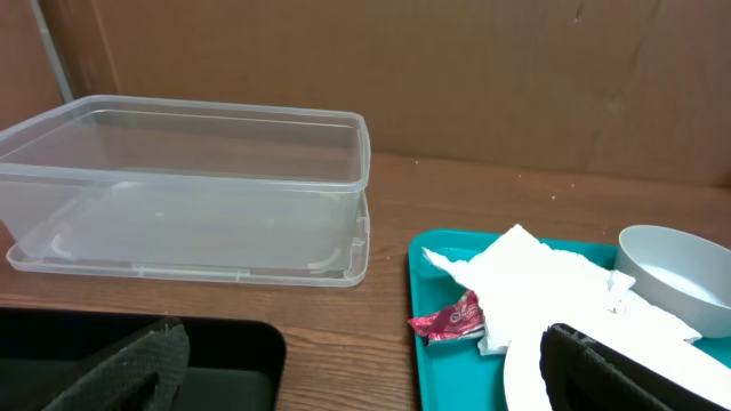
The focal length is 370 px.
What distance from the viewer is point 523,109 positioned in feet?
1.865

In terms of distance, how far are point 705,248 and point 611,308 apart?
0.142m

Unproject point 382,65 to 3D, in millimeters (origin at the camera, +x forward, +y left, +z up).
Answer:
(557, -22, 212)

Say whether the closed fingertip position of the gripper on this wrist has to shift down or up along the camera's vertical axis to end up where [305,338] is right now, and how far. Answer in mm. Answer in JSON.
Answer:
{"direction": "down", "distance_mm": 69}

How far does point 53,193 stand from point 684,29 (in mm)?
744

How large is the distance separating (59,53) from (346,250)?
2.054ft

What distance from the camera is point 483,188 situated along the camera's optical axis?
0.537 m

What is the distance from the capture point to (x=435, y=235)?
0.398m

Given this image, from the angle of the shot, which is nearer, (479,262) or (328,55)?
(479,262)

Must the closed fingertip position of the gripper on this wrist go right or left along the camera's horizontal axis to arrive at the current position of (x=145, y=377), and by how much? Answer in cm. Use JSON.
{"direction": "left", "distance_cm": 4.6}

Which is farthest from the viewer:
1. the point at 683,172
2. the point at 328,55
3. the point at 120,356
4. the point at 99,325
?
the point at 683,172

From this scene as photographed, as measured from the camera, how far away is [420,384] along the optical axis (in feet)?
0.804

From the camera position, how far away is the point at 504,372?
25.4 centimetres

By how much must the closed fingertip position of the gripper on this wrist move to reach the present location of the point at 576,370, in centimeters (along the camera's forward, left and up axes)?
(-1.5, -4.7, -0.2)

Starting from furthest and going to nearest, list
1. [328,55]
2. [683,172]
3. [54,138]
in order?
[683,172] > [328,55] > [54,138]

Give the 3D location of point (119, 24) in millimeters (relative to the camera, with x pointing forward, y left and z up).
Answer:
(567, 384, 282)

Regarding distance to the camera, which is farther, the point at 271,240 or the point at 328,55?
the point at 328,55

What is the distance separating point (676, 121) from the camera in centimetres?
56.0

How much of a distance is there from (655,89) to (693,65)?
0.170 feet

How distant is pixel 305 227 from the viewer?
0.314m

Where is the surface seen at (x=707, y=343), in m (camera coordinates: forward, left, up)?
(0.311, -0.288, -0.115)

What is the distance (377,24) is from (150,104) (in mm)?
318

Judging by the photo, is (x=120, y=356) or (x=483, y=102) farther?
(x=483, y=102)

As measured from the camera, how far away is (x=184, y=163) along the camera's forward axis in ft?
1.558

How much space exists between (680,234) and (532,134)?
26.4cm

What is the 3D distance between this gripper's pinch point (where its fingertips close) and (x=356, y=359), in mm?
197

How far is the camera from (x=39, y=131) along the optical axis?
354 mm
